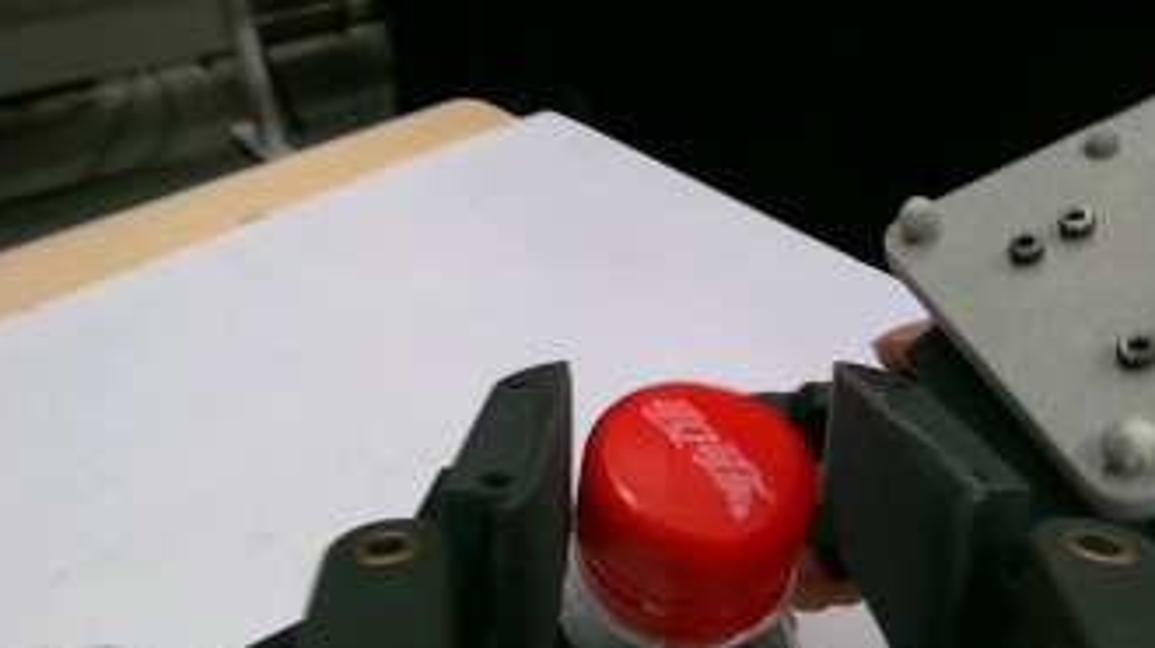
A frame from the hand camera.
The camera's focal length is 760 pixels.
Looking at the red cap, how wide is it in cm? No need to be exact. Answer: 3 centimetres
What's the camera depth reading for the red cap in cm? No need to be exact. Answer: 9 centimetres
